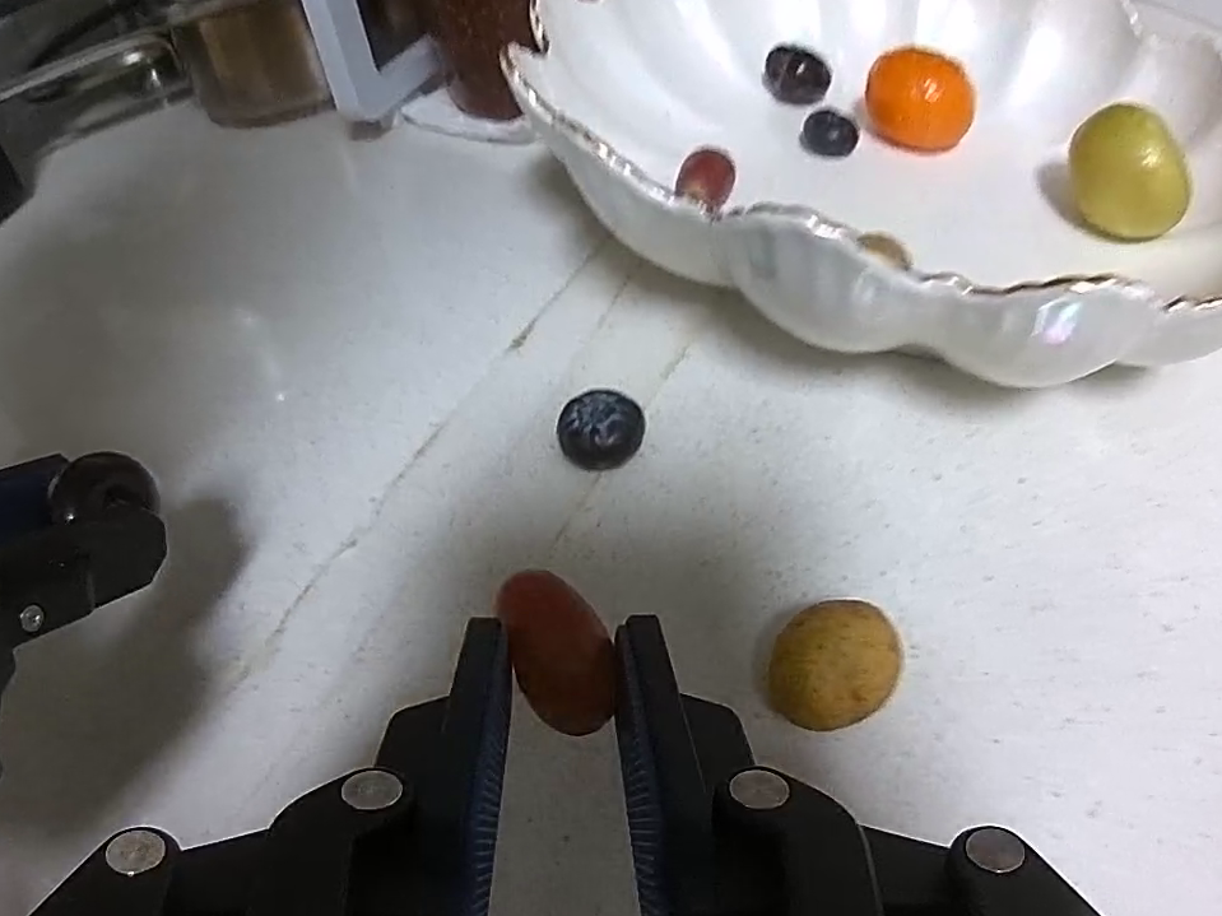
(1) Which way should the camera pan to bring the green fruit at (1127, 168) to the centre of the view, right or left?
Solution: right
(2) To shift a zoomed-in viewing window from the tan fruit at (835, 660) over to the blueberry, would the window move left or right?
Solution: left
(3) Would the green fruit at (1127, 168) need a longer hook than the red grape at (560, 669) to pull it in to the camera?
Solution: yes
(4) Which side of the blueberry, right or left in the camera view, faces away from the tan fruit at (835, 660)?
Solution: left
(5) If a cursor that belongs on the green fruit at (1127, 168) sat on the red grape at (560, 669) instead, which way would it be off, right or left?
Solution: left
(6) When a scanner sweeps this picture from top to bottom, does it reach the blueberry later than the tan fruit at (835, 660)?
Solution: no
